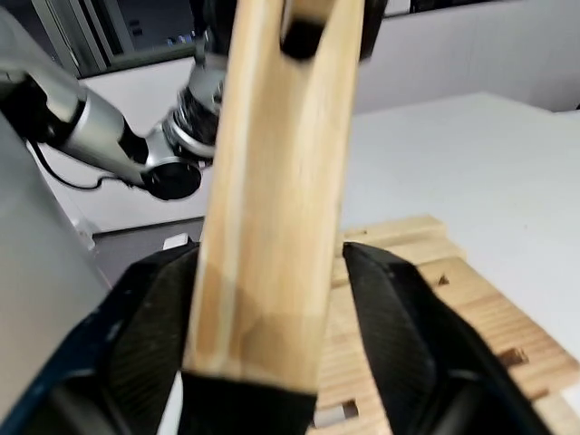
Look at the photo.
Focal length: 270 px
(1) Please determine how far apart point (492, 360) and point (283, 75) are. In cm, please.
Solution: I'd say 9.4 centimetres.
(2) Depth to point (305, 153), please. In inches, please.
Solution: I'd say 3.6 inches.
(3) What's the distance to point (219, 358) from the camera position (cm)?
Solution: 8.0 centimetres.
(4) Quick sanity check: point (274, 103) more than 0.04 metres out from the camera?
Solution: Yes
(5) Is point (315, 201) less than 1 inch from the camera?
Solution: No
